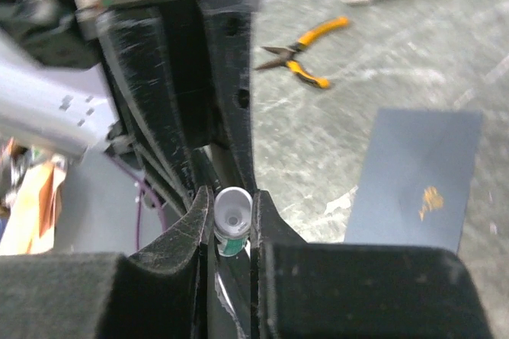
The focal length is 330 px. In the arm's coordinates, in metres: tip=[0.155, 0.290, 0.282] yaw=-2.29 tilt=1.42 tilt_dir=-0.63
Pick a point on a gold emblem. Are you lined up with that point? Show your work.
Gold emblem: pixel (432, 198)
Spot straight below the gripper: (379, 281)
Gap right in the picture ≈ 0.069 m
Gap up in the picture ≈ 0.075 m
Picture right, in the arm's axes = (cos(yaw), sin(yaw)) = (cos(-2.29), sin(-2.29)) = (-0.659, -0.752)
Picture up, in the arm's axes = (-sin(yaw), cos(yaw)) = (0.752, -0.659)
Move = gap right · picture right + gap up · picture up = 0.069 · (-0.659, -0.752) + 0.075 · (0.752, -0.659) = (0.011, -0.101) m
New position = tip + move = (0.155, 0.290) + (0.011, -0.101) = (0.166, 0.189) m
Length of the move = √(0.011² + (-0.101)²) = 0.102 m
Lined up (within 0.02 m)? 0.102 ≥ 0.02, so no
